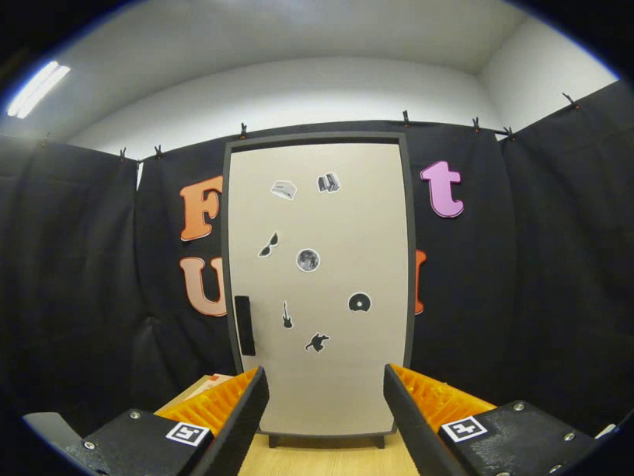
Would you mind estimating how wide the shoe cabinet at x=319, y=285 is?
1) 515 millimetres 2) 1035 millimetres 3) 730 millimetres 4) 363 millimetres
4)
Need depth of the shoe cabinet at x=319, y=285 from the camera.
1) 939 millimetres 2) 4094 millimetres 3) 450 millimetres 4) 1961 millimetres
3)
How far away does the dark vertical handle at x=244, y=325 sit from the point where this was shot?
1) 447 millimetres 2) 113 millimetres 3) 57 millimetres 4) 225 millimetres
1)
